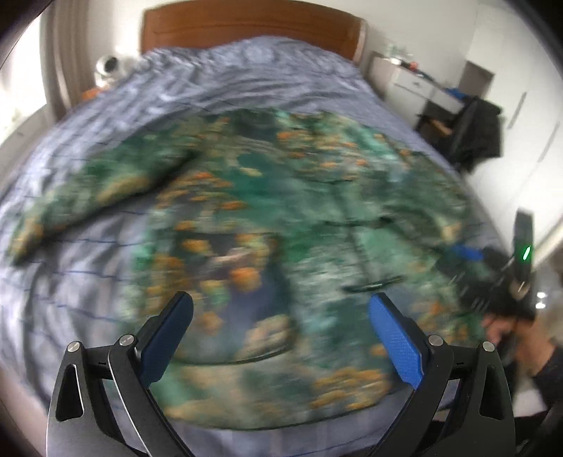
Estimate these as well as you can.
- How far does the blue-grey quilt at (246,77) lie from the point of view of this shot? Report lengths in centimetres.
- Approximately 81.9 cm.
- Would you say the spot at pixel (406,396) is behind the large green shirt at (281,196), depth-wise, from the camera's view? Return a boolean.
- False
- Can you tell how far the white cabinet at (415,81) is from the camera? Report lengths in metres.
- It's about 1.147 m away.
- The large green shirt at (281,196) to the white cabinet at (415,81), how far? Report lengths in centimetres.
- My estimate is 178.7 cm.
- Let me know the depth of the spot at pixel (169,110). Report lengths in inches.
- I'd say 18.8 in.
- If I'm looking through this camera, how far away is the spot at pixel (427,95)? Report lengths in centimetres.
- About 123.5 cm.
